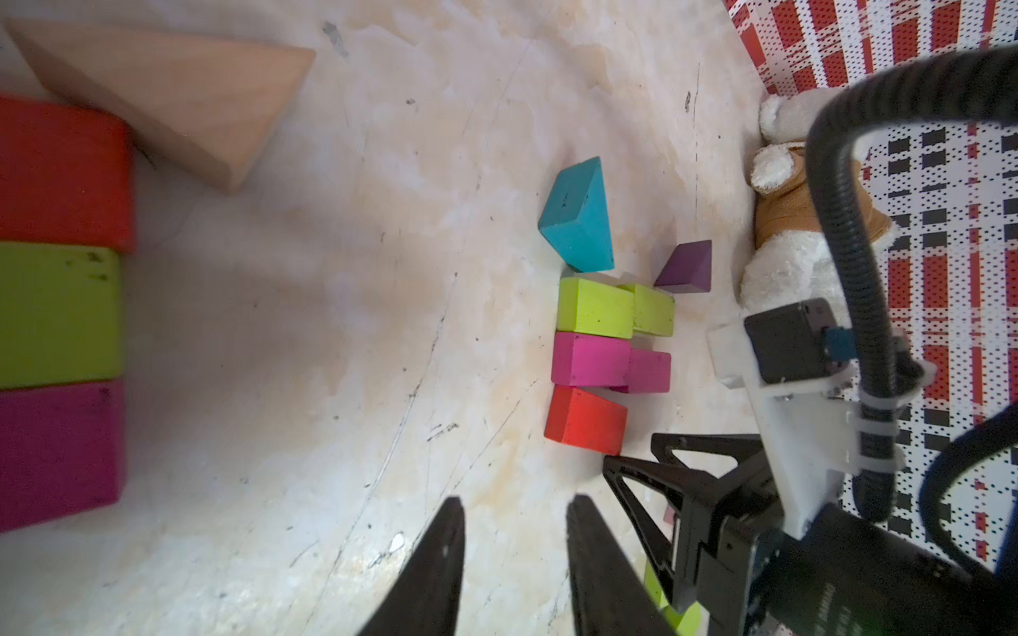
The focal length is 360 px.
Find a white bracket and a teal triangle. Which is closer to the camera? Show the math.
White bracket: pixel (793, 430), depth ≈ 16.0 cm
Teal triangle: pixel (578, 215), depth ≈ 18.1 cm
Compare the depths: 16.0 < 18.1
Closer: white bracket
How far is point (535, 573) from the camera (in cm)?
20.0
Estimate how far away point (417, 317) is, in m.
0.153
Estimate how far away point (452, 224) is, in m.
0.165
